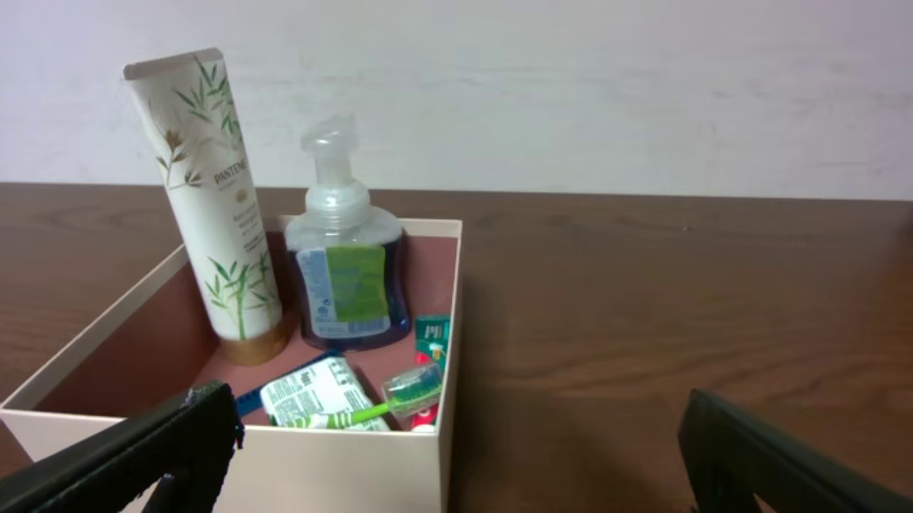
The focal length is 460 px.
Input: How long would a straight line from the green toothbrush located at (371, 412) to the white packet located at (315, 388) be?
A) 7.6 cm B) 13.2 cm C) 4.4 cm D) 2.5 cm
Output: C
Input: What's the distance to the white packet from the camera position?
A) 7.5 cm B) 53.1 cm C) 14.4 cm D) 27.6 cm
Output: D
Input: Depth reading at the white tube?
A) 56.9 cm B) 26.6 cm
Output: B
Input: How far into the scene is the green toothbrush, counting from the camera?
A) 25.4 cm B) 14.7 cm
Output: A
Input: Check the length of the white tube.
A) 20.1 cm B) 11.0 cm
Output: A
